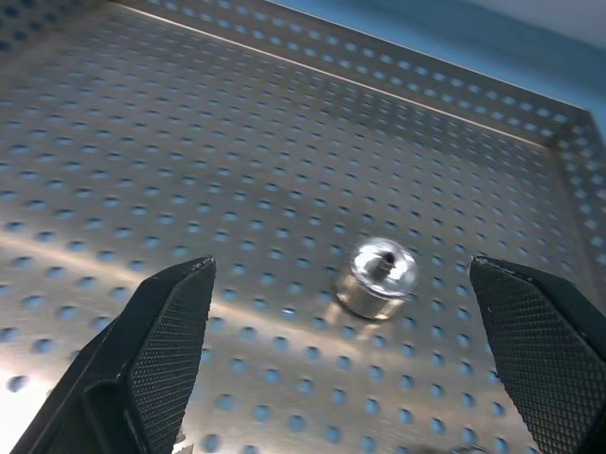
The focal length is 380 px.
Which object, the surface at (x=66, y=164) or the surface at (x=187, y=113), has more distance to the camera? I think the surface at (x=187, y=113).
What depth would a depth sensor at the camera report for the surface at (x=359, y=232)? The camera is 0.275 m from the surface at (x=359, y=232).
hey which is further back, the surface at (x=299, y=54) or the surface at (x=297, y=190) The surface at (x=299, y=54) is the more distant one.
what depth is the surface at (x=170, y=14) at 0.369 m, roughly.
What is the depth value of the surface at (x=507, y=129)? I'd estimate 0.400 m.
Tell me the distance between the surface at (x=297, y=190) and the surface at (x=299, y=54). Roughly 0.177 m.
